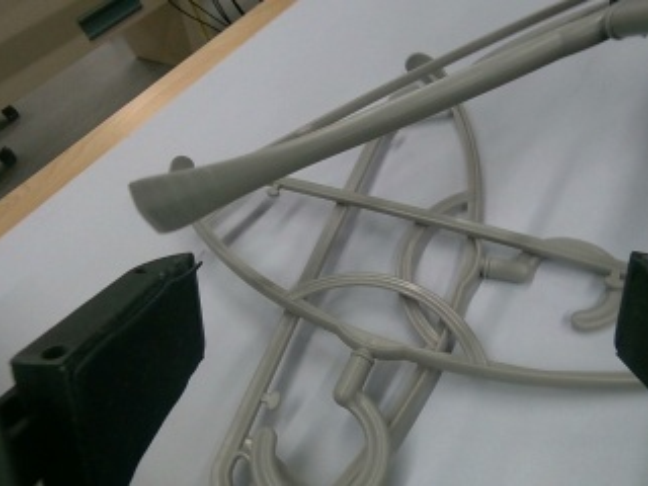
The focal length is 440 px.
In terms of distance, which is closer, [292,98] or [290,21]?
[292,98]

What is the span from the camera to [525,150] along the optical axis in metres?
0.318

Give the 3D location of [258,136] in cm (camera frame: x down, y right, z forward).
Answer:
(-9.8, -5.9, 41.1)

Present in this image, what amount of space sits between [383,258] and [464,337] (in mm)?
85

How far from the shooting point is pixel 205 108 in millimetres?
462

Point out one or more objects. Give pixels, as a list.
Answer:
- flat hangers [389, 294]

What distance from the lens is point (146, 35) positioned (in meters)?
1.851

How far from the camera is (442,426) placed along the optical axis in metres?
0.220

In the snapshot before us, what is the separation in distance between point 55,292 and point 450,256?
0.968 ft

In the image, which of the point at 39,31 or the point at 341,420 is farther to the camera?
the point at 39,31

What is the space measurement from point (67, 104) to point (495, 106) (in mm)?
1987

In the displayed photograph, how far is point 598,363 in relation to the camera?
0.710 feet

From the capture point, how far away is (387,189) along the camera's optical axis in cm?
33.1

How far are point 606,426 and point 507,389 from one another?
0.155ft

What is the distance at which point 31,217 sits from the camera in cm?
41.5

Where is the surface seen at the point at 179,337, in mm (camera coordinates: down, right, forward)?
(17, -27, 84)

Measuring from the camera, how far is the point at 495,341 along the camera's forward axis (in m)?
0.239

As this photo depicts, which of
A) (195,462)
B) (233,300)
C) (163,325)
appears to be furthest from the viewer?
(233,300)
